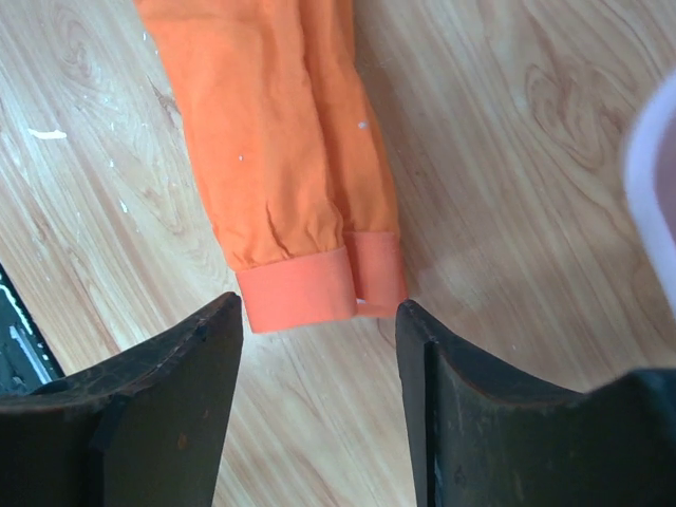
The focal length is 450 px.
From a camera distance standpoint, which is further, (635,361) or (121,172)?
(121,172)

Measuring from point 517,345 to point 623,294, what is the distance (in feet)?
0.16

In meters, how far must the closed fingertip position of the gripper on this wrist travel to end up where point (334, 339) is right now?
0.09

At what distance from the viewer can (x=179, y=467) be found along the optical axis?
0.09 metres

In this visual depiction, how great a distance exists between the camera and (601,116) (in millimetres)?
167

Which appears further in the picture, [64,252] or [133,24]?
[64,252]

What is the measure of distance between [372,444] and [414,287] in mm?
94

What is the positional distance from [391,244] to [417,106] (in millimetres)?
60

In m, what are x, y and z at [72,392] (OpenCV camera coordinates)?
(-0.042, 0.022, 0.071)

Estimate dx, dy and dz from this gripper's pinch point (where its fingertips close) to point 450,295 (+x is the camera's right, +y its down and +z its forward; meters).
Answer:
(0.058, 0.002, 0.057)

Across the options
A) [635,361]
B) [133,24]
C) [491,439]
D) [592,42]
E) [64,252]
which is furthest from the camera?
[64,252]

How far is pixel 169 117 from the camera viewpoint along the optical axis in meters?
0.24

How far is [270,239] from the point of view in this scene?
190mm

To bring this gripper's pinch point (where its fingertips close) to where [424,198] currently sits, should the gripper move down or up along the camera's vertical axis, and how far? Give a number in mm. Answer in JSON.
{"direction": "up", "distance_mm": 42}

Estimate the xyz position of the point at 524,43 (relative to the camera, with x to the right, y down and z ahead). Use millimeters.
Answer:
(71, -79, 170)

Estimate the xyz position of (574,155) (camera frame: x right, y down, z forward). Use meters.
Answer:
(0.091, -0.038, 0.174)

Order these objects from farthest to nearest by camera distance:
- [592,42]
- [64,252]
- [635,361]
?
1. [64,252]
2. [635,361]
3. [592,42]

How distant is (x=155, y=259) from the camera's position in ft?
0.89

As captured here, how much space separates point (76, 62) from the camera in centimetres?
25.5

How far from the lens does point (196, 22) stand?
18.5 centimetres

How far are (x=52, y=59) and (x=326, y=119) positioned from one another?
7.66 inches

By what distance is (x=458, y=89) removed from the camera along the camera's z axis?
183 mm

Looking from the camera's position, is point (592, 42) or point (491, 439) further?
point (592, 42)

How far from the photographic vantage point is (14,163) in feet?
0.97

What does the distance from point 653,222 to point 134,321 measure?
282 mm

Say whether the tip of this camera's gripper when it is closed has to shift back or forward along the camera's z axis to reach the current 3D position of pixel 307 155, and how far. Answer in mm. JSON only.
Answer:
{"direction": "forward", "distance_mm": 28}
